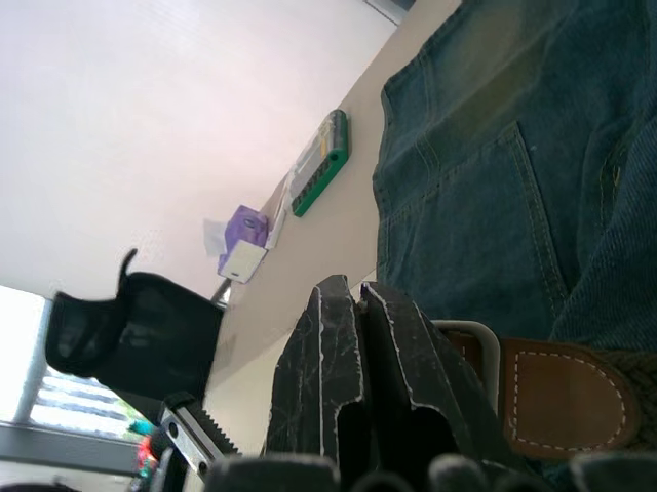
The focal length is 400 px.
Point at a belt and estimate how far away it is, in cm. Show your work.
Pixel: (567, 400)
Edge pixels: (532, 457), (552, 342)
Apparent span = sqrt((552 - 532)^2 + (457 - 342)^2) = 117 px
True span: about 3.0 cm
Distance = focal length * true span / apparent span = 400 * 3.0 / 117 = 10.3 cm
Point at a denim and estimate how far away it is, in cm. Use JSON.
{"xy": [516, 171], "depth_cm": 25.3}
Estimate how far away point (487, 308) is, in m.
0.238
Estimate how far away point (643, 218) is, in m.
0.169
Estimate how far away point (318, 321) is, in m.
0.070
